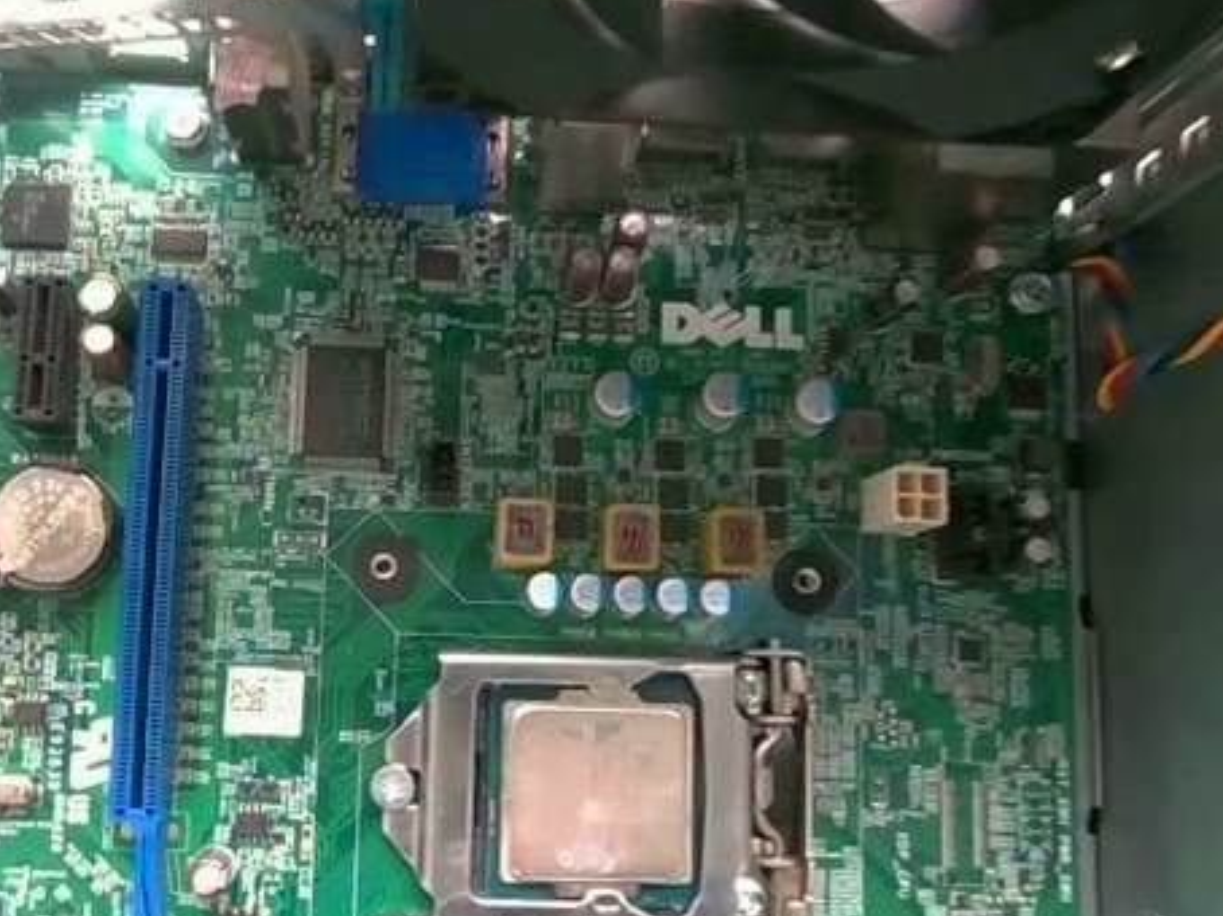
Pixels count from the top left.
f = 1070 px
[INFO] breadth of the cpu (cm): 3.2
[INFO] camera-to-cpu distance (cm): 17.8
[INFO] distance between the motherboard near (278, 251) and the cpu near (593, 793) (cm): 11.0
